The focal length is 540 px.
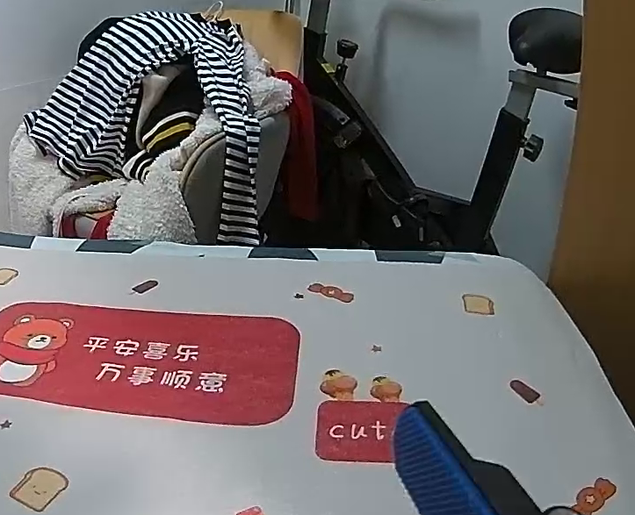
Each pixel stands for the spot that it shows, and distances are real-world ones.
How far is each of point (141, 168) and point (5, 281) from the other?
0.40 meters

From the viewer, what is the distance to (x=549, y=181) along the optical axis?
4.077 ft

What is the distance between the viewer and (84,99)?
3.410 feet

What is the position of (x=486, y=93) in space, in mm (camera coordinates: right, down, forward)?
(450, -410, 1306)

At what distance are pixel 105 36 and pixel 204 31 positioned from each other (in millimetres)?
230

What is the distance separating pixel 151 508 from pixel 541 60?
93.1cm

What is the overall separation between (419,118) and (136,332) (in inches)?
44.59

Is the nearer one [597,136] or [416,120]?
[597,136]

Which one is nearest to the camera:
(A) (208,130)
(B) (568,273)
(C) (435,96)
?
(B) (568,273)

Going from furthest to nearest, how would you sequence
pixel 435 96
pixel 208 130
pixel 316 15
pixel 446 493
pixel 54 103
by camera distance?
pixel 435 96 > pixel 316 15 > pixel 54 103 > pixel 208 130 > pixel 446 493

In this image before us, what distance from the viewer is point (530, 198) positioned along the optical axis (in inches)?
50.92

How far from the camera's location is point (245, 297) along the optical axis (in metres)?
0.66

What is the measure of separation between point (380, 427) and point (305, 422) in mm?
69

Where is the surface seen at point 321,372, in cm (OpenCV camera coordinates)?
(0.6, 11.5, 54.0)

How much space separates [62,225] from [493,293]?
839mm

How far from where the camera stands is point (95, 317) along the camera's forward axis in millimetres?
603

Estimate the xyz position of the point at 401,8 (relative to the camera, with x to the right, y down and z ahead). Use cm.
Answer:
(26.9, -68.9, 140.6)

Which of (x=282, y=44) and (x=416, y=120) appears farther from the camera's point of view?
(x=416, y=120)

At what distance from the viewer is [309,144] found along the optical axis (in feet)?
3.80

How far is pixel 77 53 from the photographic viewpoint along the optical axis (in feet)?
4.00

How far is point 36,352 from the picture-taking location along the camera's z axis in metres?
0.53

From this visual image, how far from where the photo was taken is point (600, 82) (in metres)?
0.60

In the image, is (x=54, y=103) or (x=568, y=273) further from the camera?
(x=54, y=103)
